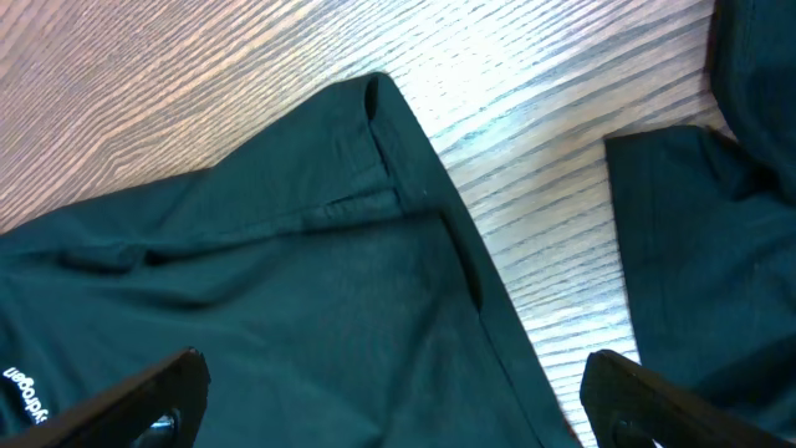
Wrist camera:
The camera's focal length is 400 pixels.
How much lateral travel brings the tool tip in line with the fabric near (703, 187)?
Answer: That's 144 mm right.
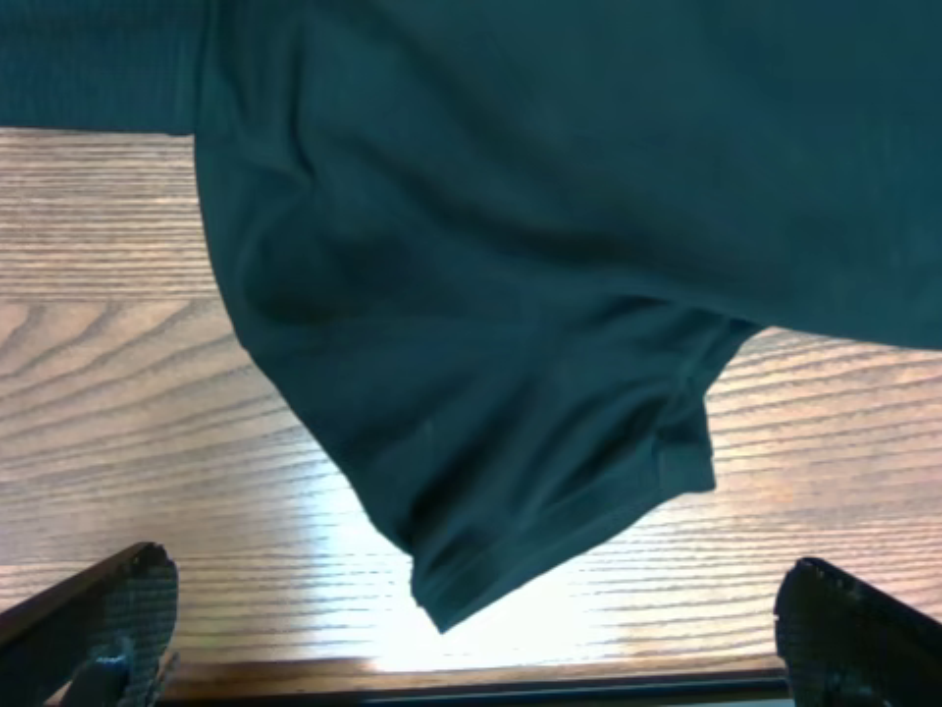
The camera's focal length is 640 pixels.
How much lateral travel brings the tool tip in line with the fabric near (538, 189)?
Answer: That's 22 mm right.
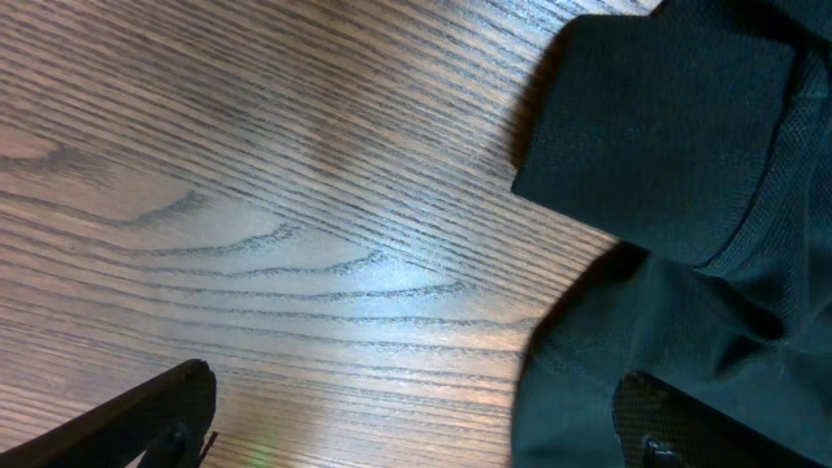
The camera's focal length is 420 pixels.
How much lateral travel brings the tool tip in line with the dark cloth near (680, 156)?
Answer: That's 72 mm right.
